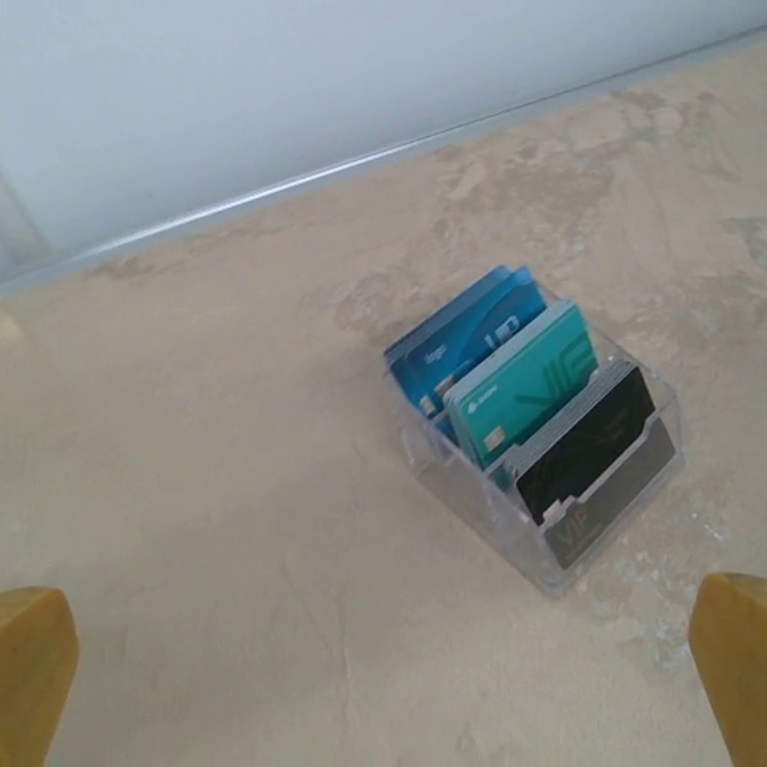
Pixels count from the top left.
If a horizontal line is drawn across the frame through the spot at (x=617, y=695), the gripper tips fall above it.
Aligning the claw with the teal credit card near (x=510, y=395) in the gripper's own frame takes 63 millimeters right and 64 millimeters down.
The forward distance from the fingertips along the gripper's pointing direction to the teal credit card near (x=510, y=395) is 192 millimeters.
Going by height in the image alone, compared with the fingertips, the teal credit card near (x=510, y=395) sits higher.
